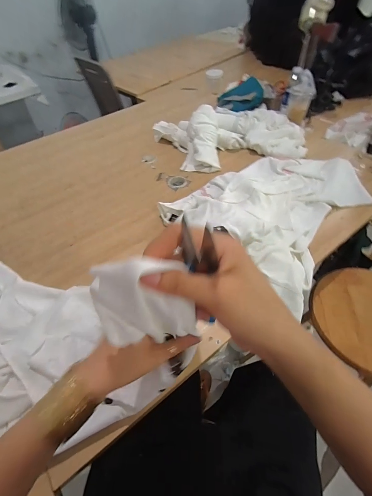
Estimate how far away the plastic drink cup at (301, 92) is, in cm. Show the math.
Edges: (305, 68), (298, 125)
Physical size: about 24.0 cm
Size in pixels = sqrt((305 - 298)^2 + (125 - 68)^2) = 57 px
Focal length: about 240 px
Distance = focal length * physical size / size in pixels = 240 * 24.0 / 57 = 101.1 cm
